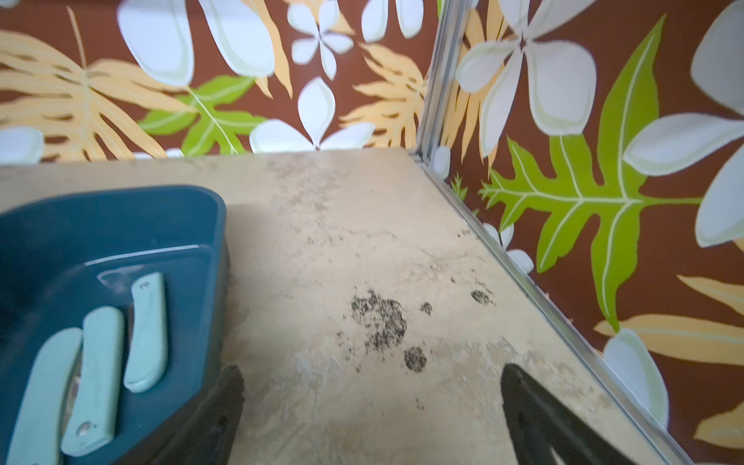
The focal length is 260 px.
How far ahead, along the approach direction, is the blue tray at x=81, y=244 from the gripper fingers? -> 138 millimetres more.
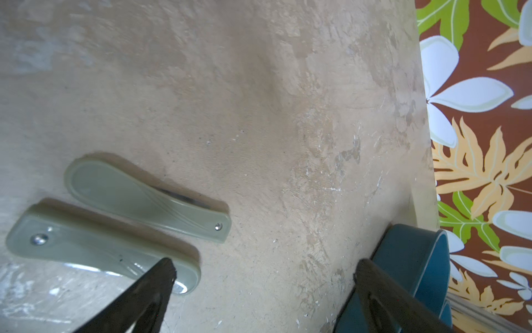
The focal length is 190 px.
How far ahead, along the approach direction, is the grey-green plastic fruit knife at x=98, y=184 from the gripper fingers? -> 21 millimetres more.
